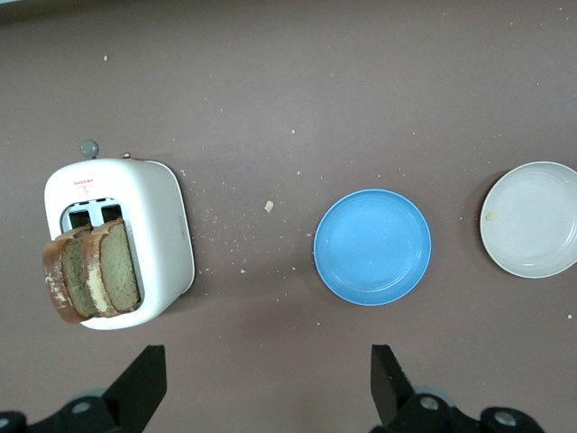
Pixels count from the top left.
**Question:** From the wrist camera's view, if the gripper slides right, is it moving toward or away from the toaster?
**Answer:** away from

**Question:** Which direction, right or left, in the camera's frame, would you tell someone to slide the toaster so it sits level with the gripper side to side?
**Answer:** right

